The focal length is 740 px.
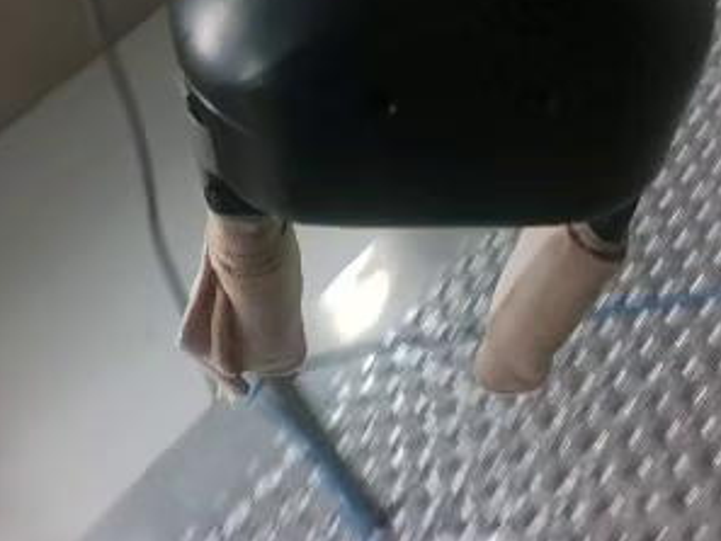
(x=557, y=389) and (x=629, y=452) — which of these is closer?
(x=629, y=452)

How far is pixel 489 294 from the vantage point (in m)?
0.38

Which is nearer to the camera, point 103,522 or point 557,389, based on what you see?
point 557,389

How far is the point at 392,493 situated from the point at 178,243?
1.39 meters

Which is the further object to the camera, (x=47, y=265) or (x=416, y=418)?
(x=47, y=265)

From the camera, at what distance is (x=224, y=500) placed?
34.9 centimetres

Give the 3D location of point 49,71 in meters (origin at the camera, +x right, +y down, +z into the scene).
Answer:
(-0.962, -0.616, 2.314)

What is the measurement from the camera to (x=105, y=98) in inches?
85.75

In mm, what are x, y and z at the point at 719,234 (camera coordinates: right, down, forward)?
(172, -17, 356)

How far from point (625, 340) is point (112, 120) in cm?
197.8

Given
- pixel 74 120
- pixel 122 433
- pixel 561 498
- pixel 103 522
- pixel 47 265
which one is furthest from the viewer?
pixel 74 120

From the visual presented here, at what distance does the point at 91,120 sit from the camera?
211.6 cm

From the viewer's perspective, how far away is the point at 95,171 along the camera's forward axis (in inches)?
76.20

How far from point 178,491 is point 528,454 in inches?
6.73

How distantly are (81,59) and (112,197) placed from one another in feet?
2.54

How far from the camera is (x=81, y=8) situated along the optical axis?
2.31 metres

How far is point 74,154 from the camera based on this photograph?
202.7 cm

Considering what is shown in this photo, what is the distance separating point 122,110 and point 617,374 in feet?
6.59

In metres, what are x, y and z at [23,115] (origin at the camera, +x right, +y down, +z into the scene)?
(-1.036, -0.476, 2.289)

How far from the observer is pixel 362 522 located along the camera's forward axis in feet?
1.04

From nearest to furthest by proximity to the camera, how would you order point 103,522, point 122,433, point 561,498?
1. point 561,498
2. point 103,522
3. point 122,433

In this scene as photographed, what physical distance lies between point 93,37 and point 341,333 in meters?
2.29

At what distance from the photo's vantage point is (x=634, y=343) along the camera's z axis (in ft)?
1.09
